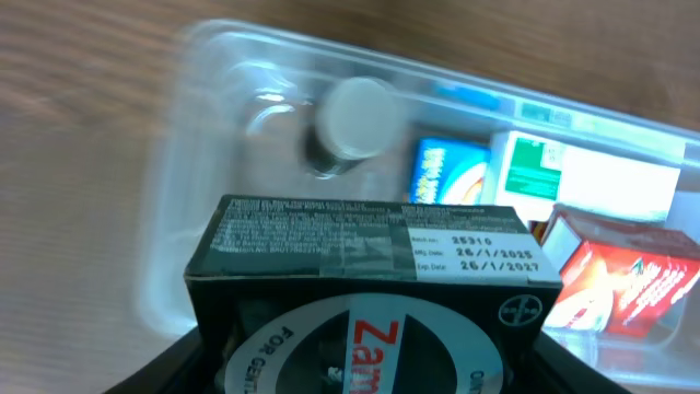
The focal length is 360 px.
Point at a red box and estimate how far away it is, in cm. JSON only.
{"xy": [626, 263], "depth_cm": 18.9}
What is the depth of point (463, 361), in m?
0.066
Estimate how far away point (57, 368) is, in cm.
23.6
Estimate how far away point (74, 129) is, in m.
0.223
